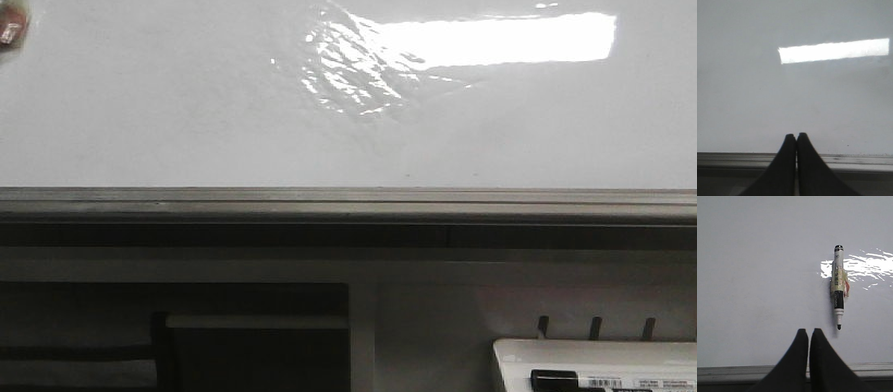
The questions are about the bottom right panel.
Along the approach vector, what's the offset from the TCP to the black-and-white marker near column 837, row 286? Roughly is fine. 7 inches
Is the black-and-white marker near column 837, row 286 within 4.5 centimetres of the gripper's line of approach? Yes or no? no
